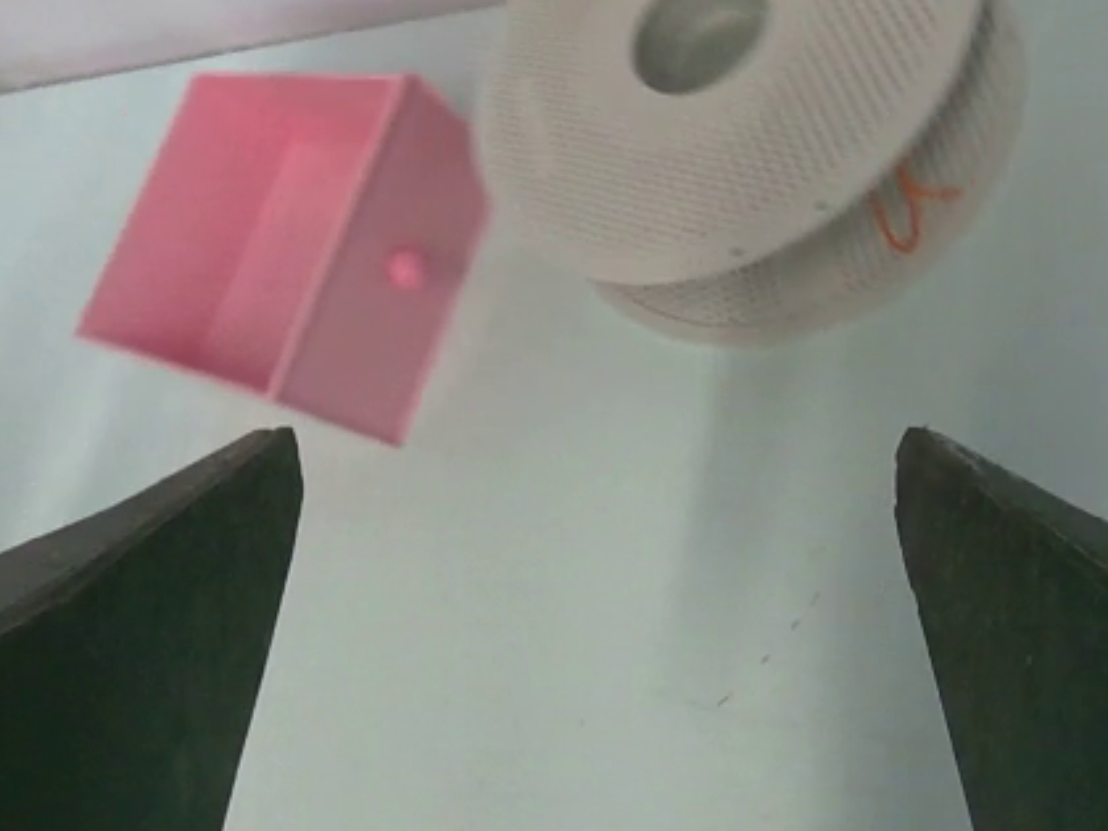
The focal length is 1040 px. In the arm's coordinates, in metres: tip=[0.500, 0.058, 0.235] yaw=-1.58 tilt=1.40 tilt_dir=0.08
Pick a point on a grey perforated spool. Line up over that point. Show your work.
Grey perforated spool: pixel (739, 35)
Going straight down, the gripper lands at: (953, 674)
Error right in the picture ≈ -0.026 m
Error up in the picture ≈ 0.217 m
Picture right, in the arm's axes = (cos(yaw), sin(yaw)) = (cos(-1.58), sin(-1.58)) = (-0.009, -1.000)
Picture up, in the arm's axes = (-sin(yaw), cos(yaw)) = (1.000, -0.009)
Move = error right · picture right + error up · picture up = -0.026 · (-0.009, -1.000) + 0.217 · (1.000, -0.009) = (0.217, 0.024) m
Target = tip + move = (0.500, 0.058) + (0.217, 0.024) = (0.717, 0.082) m
Length of the move = √(0.217² + 0.024²) = 0.218 m
Lined up before the move (within 0.02 m)? 0.218 ≥ 0.02, so no
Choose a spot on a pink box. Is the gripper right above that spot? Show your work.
Pink box: pixel (294, 249)
Going straight down, the gripper lands at: (953, 674)
Error right in the picture ≈ -0.302 m
Error up in the picture ≈ 0.243 m
Picture right, in the arm's axes = (cos(yaw), sin(yaw)) = (cos(-1.58), sin(-1.58)) = (-0.009, -1.000)
Picture up, in the arm's axes = (-sin(yaw), cos(yaw)) = (1.000, -0.009)
Move = error right · picture right + error up · picture up = -0.302 · (-0.009, -1.000) + 0.243 · (1.000, -0.009) = (0.246, 0.300) m
Target = tip + move = (0.500, 0.058) + (0.246, 0.300) = (0.746, 0.358) m
Length of the move = √(0.246² + 0.300²) = 0.388 m
Lined up (within 0.02 m)? 0.388 ≥ 0.02, so no
